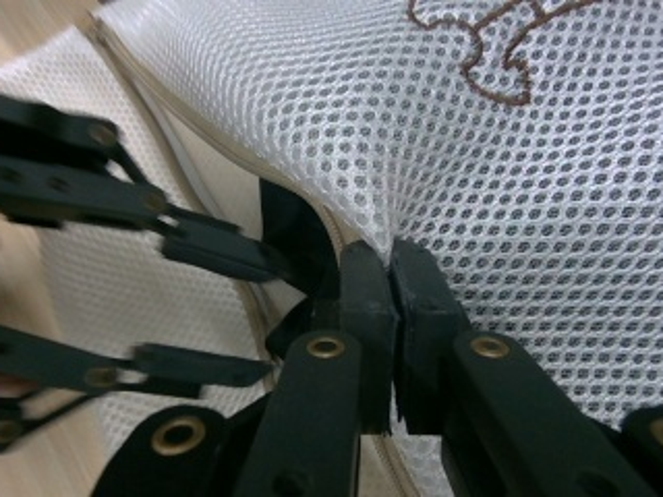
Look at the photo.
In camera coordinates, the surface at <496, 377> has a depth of 6.4 cm.
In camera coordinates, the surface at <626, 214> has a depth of 13.7 cm.
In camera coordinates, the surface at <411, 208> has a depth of 14.8 cm.
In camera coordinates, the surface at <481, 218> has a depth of 14.9 cm.
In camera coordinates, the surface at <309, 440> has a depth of 5.4 cm.
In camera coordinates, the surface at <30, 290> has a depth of 20.5 cm.
